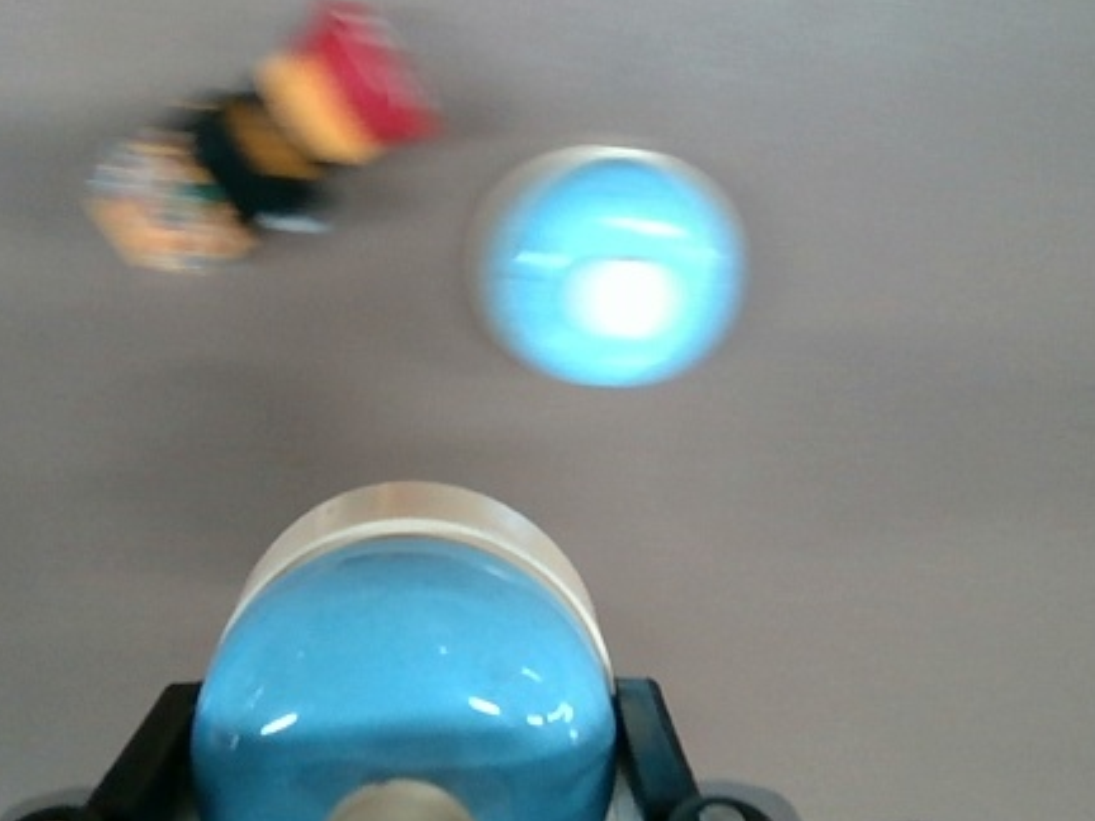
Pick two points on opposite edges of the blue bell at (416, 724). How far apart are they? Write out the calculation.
Physical size ~ 5.5 cm
Edge pixels: (193, 724), (614, 724)
Apparent size = 614 - 193 = 421 px
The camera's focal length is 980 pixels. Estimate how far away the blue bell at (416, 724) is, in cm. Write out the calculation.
Distance from the camera = focal length * physical size / apparent size = 980 * 5.5 / 421 = 12.8 cm
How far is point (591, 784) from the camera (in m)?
0.126
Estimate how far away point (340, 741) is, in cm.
11.8
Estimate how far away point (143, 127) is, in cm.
25.9
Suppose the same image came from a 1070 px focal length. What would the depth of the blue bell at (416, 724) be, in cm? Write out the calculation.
Distance from the camera = focal length * physical size / apparent size = 1070 * 5.5 / 421 = 14.0 cm
